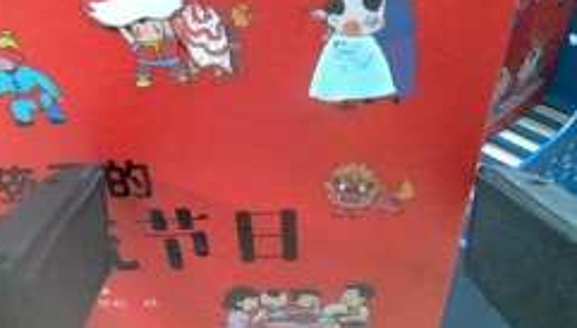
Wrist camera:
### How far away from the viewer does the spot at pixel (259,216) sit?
0.099 meters.

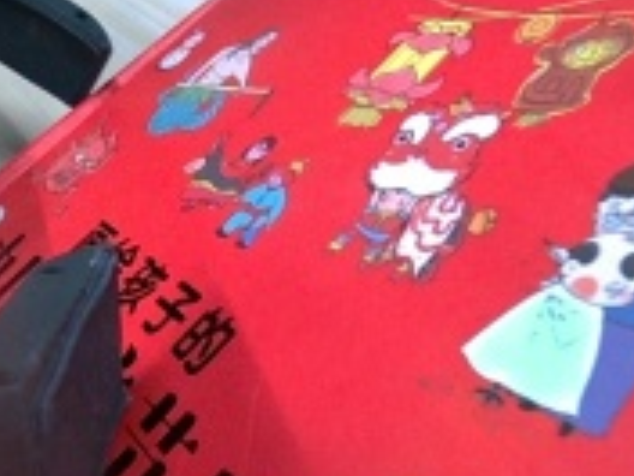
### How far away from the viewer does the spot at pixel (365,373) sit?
0.078 meters.

